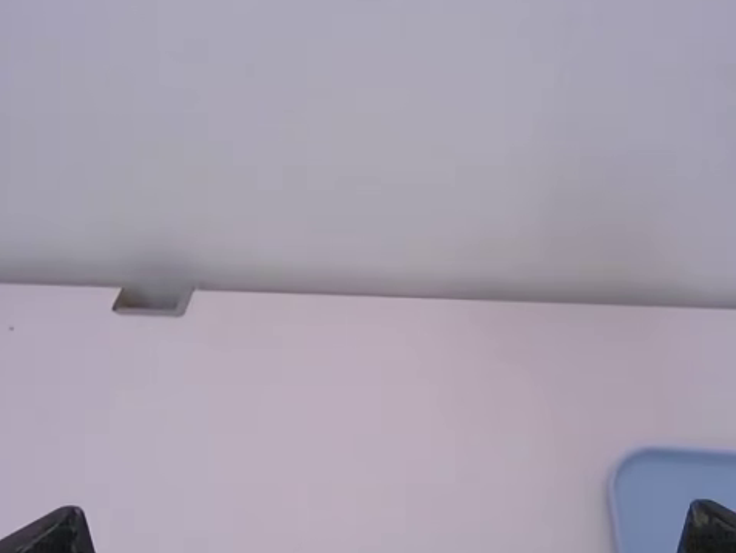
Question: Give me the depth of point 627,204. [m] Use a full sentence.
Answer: Measured from the camera, point 627,204 is 0.464 meters away.

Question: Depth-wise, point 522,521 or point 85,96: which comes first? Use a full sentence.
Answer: Between point 522,521 and point 85,96, the one closer to the camera is point 522,521.

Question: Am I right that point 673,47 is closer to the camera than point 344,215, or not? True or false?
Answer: true

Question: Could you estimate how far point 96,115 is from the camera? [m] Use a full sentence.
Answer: Point 96,115 lies at roughly 0.457 meters from the camera.

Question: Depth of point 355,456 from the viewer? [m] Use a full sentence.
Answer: From the look of it, point 355,456 is 0.407 meters from the camera.

